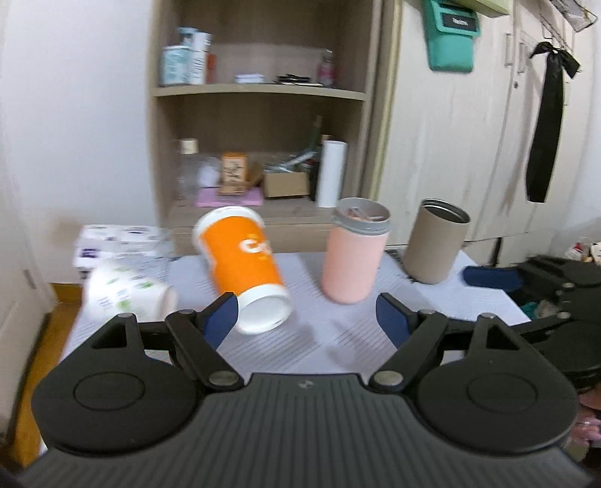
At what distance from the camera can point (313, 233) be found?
69.2cm

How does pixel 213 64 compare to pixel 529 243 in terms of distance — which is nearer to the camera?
pixel 213 64

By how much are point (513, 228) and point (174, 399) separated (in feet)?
3.648

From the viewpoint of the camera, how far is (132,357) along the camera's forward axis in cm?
6.0

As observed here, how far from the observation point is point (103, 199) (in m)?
0.880

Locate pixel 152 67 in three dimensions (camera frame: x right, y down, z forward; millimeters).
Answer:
(-315, -343, 446)

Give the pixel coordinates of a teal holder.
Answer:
(453, 36)

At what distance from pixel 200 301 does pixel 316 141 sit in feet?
2.205

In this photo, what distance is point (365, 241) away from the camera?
27.6 centimetres

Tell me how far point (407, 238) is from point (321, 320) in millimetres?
494

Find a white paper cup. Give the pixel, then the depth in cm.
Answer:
[127,293], 22.2 cm

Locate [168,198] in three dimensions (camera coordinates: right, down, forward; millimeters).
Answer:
(-343, -85, 654)

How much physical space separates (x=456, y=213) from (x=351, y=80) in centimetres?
46.5

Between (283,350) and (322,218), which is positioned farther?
(322,218)

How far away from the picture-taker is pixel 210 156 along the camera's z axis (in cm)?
81.4

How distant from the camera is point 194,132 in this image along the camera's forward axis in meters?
0.771

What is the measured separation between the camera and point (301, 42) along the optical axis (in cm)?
70.6

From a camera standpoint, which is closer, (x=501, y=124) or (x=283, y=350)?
(x=283, y=350)

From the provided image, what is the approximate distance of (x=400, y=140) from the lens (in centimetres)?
57.2
